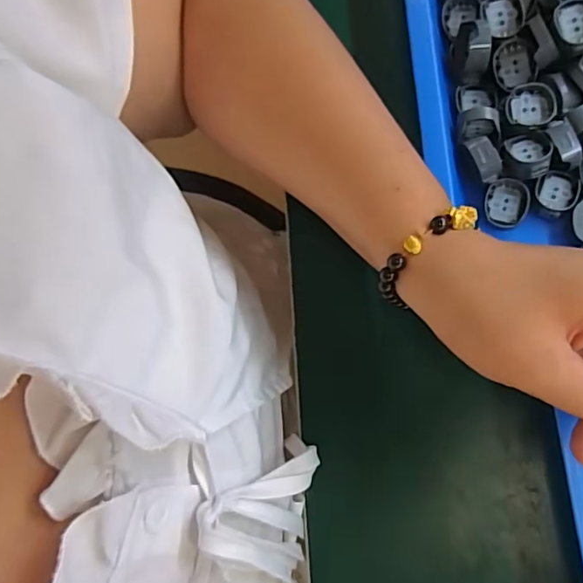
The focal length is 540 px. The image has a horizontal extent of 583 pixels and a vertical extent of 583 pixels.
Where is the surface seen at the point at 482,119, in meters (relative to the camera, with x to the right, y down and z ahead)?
(0.111, -0.099, 0.294)

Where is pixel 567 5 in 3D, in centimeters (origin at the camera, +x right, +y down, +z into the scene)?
(15.7, -16.2, 28.2)

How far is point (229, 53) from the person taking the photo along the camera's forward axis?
11.29 inches

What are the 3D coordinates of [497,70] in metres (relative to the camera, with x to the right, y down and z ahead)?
(0.126, -0.134, 0.310)

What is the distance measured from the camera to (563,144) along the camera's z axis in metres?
0.281

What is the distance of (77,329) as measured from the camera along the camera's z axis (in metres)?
0.222

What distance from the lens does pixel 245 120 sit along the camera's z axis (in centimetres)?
28.1

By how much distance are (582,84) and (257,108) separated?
0.186 m

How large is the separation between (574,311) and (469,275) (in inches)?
1.69

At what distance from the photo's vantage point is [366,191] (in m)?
0.245

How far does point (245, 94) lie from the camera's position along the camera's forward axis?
280mm

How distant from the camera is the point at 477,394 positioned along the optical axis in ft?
1.104

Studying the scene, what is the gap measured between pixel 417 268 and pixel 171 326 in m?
0.111

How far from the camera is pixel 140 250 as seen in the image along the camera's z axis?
0.821 feet

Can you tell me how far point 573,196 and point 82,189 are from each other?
251 mm

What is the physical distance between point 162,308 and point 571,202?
0.228 meters

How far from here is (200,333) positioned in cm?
25.9
